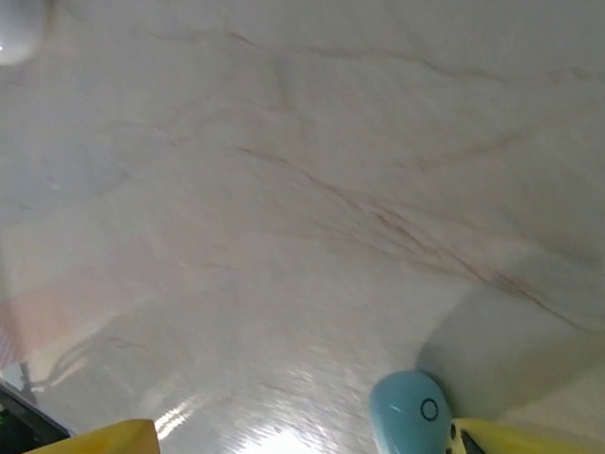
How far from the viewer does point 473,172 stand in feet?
0.264

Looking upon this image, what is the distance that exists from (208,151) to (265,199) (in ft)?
0.064

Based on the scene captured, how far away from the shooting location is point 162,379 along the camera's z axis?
0.195 meters

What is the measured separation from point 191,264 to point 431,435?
0.081m

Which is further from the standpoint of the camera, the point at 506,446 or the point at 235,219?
the point at 235,219

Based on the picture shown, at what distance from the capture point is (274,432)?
0.153 meters

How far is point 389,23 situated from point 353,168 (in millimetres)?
26

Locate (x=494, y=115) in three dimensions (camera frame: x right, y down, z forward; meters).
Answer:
(0.028, -0.016, 0.075)

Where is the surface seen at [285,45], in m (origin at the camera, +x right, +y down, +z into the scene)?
(-0.003, -0.033, 0.096)

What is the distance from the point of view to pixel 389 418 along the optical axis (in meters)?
0.101

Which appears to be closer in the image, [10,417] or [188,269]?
[188,269]

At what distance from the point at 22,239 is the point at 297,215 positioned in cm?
18.8

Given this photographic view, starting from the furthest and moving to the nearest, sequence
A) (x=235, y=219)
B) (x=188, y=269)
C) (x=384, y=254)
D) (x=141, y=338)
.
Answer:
(x=141, y=338), (x=188, y=269), (x=235, y=219), (x=384, y=254)

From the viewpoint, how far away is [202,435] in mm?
190

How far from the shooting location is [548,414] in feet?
0.286

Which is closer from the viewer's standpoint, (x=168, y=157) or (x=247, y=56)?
(x=247, y=56)

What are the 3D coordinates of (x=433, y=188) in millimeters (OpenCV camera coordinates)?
(22, -6, 86)

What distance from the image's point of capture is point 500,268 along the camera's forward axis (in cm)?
8.3

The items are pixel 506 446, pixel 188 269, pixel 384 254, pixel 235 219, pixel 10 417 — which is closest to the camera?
pixel 506 446

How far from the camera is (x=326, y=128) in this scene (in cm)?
9.6

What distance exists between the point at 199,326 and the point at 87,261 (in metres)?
0.068

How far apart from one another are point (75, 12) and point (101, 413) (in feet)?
0.692

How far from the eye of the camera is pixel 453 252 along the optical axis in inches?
3.47
